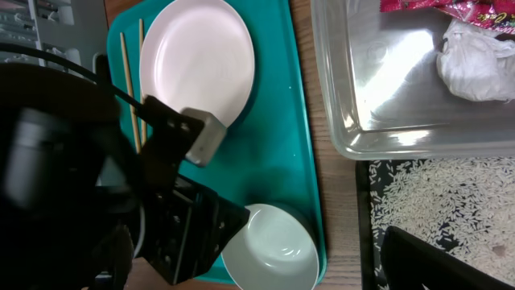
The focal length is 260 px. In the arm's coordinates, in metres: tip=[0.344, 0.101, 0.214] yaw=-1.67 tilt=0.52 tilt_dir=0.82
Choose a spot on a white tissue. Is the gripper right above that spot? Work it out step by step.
White tissue: pixel (476, 59)
Going straight down, the gripper lands at: (336, 153)
Error right in the picture ~ 0.109 m
Error up in the picture ~ 0.088 m
Picture right, in the arm's axes = (cos(yaw), sin(yaw)) = (cos(-1.67), sin(-1.67)) = (-0.099, -0.995)
Picture up, in the arm's axes = (-sin(yaw), cos(yaw)) = (0.995, -0.099)
Move = error right * picture right + error up * picture up = 0.109 * (-0.099, -0.995) + 0.088 * (0.995, -0.099) = (0.077, -0.117) m
Goal = tip + move = (0.344, 0.101) + (0.077, -0.117) = (0.421, -0.016) m
Length of the move = sqrt(0.077**2 + (-0.117)**2) = 0.140 m
Lined up (within 0.02 m)? 0.140 >= 0.02, so no
